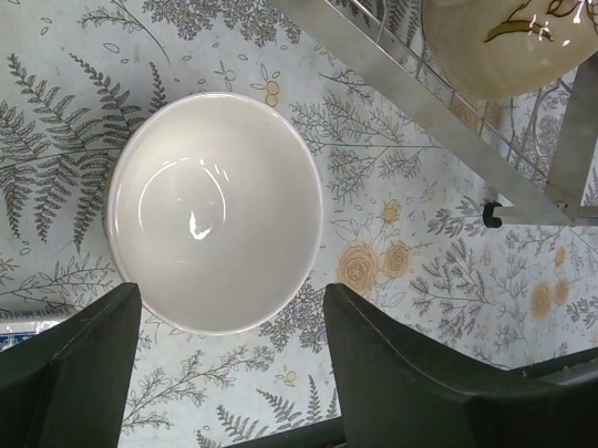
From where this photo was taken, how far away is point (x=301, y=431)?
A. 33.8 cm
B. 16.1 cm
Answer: A
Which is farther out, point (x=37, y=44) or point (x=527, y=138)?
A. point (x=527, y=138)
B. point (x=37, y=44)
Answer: A
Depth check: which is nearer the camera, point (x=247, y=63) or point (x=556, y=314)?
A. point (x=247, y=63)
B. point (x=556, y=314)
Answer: A
